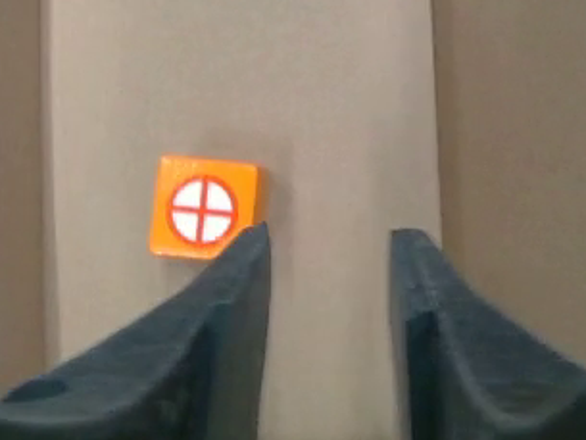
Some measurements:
Distance of the spot at pixel (256, 327) from the lens?
Answer: About 116 millimetres.
what depth is the spot at pixel (419, 81) at
Answer: About 240 millimetres.
The spot at pixel (225, 81): less than 460 millimetres from camera? (Y/N)
Answer: Y.
How far away from the viewer does the spot at pixel (483, 27) sit?
Answer: About 200 millimetres.
i need the depth for the spot at pixel (145, 258)
Answer: About 250 millimetres.
In this image, is the spot at pixel (212, 383) over 50 millimetres away from the camera? (Y/N)
Answer: Y.
